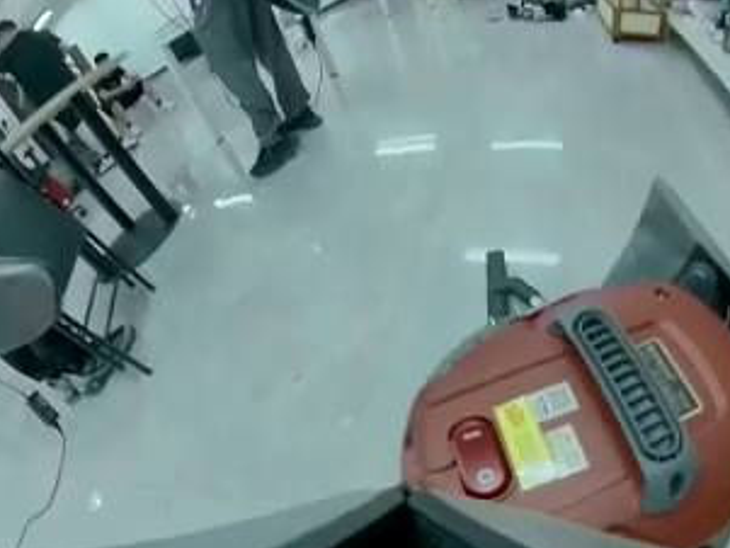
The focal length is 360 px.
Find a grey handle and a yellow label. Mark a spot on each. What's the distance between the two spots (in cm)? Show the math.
Grey handle: pixel (658, 442), depth: about 16.9 cm
Yellow label: pixel (522, 442), depth: about 22.5 cm
Offset in the image plane: about 6.2 cm
Depth offset = 22.5 - 16.9 = 5.6 cm
Distance = sqrt(offset in the image plane^2 + depth offset^2) = sqrt(6.2^2 + 5.6^2) = 8.4 cm
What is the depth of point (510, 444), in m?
0.227
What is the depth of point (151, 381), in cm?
97.5
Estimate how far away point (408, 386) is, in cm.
75.3
